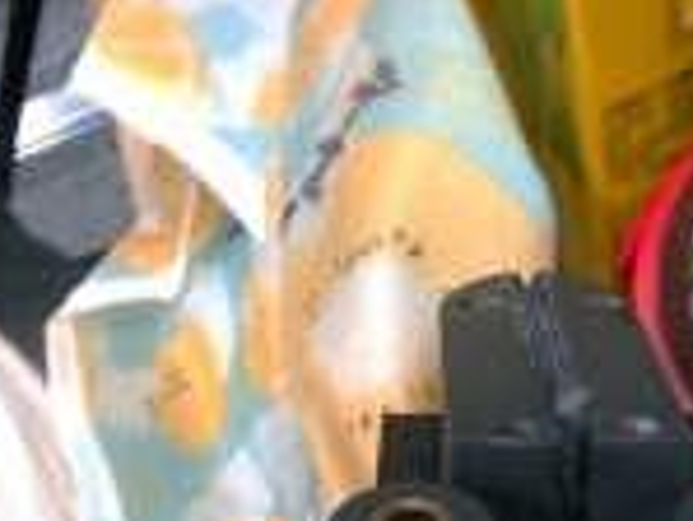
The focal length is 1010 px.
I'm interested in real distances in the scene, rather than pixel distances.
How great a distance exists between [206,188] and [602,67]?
0.362ft

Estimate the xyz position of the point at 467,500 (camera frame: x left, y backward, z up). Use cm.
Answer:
(-0.9, -7.2, -1.7)

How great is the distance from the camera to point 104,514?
0.173 metres

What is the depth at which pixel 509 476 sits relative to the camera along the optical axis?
7.6 cm

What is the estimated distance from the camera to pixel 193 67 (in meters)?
0.200

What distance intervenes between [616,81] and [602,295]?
0.095ft

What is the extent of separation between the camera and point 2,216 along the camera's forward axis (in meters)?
0.329

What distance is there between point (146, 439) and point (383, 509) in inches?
4.68

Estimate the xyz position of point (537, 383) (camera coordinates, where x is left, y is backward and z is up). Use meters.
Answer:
(-0.016, -0.083, -0.010)

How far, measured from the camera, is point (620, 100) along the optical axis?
0.112 metres

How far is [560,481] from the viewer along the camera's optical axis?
2.99 inches

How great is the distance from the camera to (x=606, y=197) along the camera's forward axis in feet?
0.377

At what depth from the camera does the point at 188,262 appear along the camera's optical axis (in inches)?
8.00

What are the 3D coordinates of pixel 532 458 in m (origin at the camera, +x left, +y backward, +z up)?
(-0.014, -0.075, -0.015)

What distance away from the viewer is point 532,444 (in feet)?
0.247

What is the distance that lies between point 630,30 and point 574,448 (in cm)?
5.0
